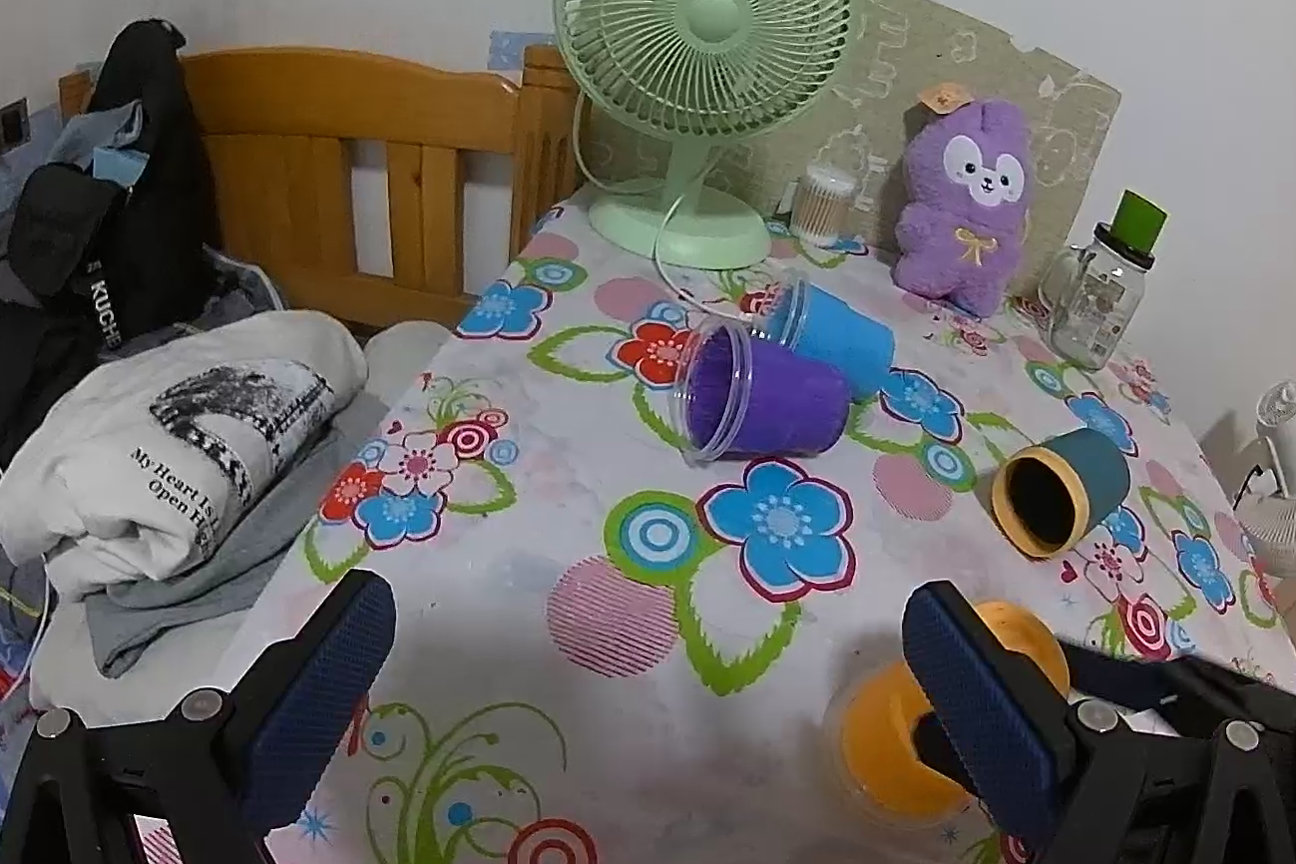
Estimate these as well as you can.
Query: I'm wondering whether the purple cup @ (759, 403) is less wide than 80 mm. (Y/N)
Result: Y
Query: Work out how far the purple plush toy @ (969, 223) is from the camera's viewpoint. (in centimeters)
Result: Approximately 50.3 cm.
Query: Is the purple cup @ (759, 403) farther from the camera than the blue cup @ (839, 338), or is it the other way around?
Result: The blue cup.
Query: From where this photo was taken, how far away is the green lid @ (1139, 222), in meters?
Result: I'd say 0.422 m.
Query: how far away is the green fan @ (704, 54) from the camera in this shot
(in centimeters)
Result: Maybe 36.3 cm.
